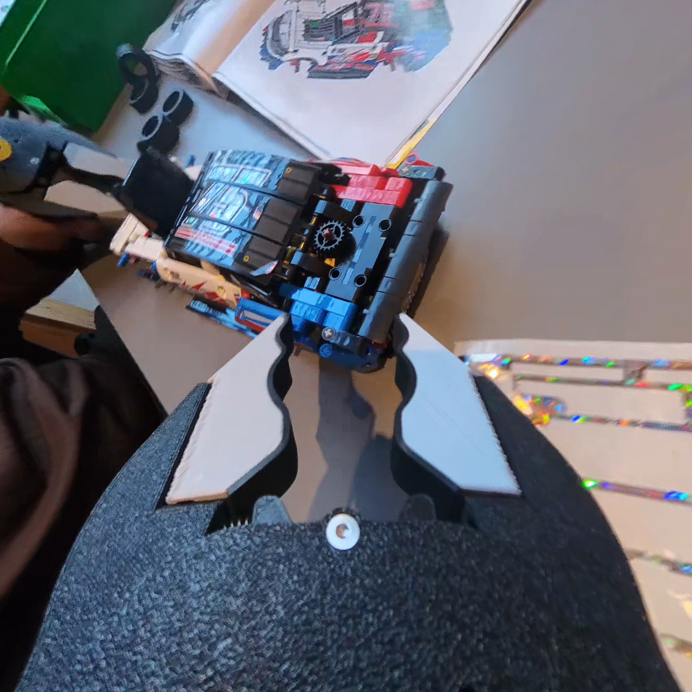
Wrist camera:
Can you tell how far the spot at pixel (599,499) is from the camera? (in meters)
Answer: 0.128 meters
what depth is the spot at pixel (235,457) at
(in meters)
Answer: 0.068 meters
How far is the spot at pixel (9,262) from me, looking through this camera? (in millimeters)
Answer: 324 millimeters
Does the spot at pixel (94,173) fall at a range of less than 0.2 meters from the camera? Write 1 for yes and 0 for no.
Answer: 0
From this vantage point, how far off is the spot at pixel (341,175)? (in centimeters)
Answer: 17.2 centimeters
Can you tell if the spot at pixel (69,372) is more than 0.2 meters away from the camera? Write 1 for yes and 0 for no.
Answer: 1
